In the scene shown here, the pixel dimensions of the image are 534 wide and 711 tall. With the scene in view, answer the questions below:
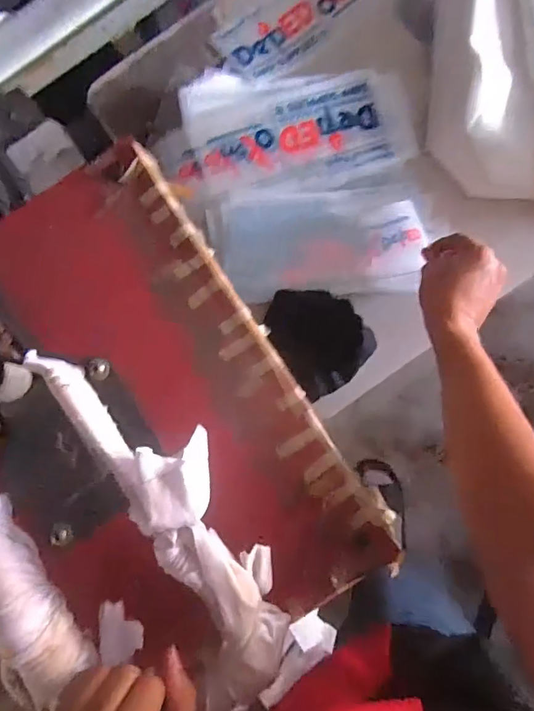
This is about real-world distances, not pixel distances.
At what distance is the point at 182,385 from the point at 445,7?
57.5cm

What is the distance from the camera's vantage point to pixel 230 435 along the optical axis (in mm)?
438

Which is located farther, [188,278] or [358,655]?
[358,655]

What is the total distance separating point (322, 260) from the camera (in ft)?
2.02

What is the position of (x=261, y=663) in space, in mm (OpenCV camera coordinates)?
(-4, 208, 323)

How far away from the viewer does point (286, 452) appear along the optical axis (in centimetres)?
43.6

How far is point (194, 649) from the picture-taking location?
43.1cm

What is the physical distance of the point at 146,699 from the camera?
0.30 metres

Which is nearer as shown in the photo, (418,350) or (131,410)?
(131,410)

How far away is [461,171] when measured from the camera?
0.58 m

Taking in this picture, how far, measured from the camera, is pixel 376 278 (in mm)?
596

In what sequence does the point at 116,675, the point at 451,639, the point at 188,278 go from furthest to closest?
1. the point at 451,639
2. the point at 188,278
3. the point at 116,675

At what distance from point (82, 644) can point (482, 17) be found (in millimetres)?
754

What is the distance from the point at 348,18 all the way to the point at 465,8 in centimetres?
14.4

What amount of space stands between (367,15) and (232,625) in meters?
0.71

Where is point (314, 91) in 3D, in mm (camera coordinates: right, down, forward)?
(60, -336, 608)

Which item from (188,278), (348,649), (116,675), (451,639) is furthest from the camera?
(348,649)

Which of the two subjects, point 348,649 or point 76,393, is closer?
point 76,393

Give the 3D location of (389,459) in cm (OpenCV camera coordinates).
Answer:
(32.3, 27.4, 126.2)

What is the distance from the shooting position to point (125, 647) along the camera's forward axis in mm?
375

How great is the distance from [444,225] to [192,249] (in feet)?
1.14

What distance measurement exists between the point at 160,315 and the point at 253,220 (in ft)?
0.74

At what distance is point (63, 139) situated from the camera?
648 millimetres
